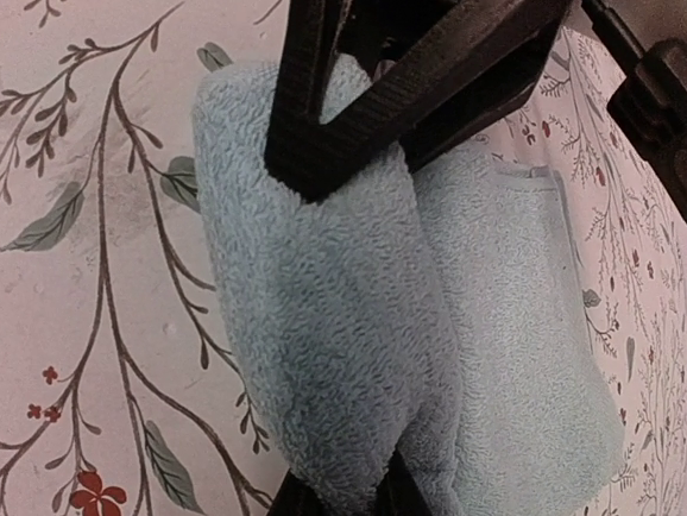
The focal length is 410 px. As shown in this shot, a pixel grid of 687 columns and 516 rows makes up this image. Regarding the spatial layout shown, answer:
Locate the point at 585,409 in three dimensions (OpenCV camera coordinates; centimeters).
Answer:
(12.5, 7.8, 17.4)

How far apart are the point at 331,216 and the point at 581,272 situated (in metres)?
0.187

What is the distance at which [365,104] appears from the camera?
0.252ft

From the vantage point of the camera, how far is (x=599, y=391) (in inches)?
7.37

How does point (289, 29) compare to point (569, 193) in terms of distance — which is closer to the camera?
point (289, 29)

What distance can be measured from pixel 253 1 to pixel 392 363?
0.135m

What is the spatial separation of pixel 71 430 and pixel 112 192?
0.206ft

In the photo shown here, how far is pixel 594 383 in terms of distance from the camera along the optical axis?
7.29 inches

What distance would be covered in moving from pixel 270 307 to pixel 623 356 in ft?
0.839

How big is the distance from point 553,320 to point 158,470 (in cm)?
17.3

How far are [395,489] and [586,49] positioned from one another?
0.422 metres

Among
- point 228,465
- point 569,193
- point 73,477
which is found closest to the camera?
point 73,477

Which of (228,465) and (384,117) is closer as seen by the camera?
(384,117)

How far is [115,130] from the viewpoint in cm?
9.8

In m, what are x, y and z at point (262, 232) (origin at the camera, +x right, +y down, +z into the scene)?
(-0.016, -0.005, 0.081)

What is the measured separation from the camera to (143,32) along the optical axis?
0.347 ft

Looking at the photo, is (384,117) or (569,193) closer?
(384,117)

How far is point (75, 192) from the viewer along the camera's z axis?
0.294ft

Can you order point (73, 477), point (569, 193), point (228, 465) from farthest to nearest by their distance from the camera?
point (569, 193) > point (228, 465) > point (73, 477)

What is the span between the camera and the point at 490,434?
139 mm

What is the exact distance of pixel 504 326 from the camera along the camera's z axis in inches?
6.12

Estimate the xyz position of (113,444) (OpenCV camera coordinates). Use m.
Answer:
(-0.057, 0.047, 0.083)

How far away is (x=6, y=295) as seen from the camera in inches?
2.99
